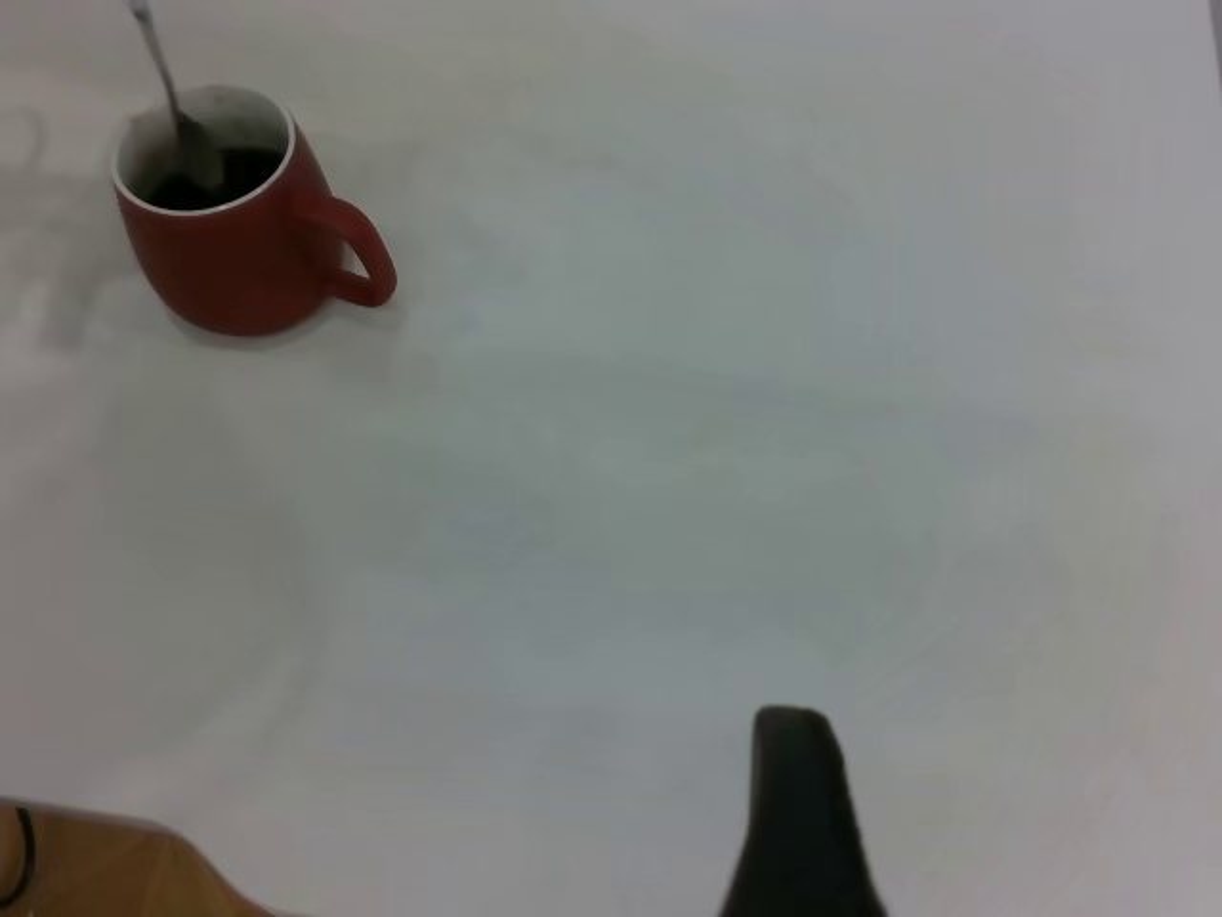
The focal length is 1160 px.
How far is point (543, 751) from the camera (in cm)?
46.7
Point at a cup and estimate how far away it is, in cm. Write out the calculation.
Pixel: (220, 218)
Edge pixels: (154, 289), (318, 166)
Size in pixels = sqrt((318 - 154)^2 + (289 - 166)^2) = 205 px
Real size: about 9.5 cm
Distance = focal length * real size / size in pixels = 1160 * 9.5 / 205 = 53.8 cm
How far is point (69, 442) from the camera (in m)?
0.536
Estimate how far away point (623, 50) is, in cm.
66.6
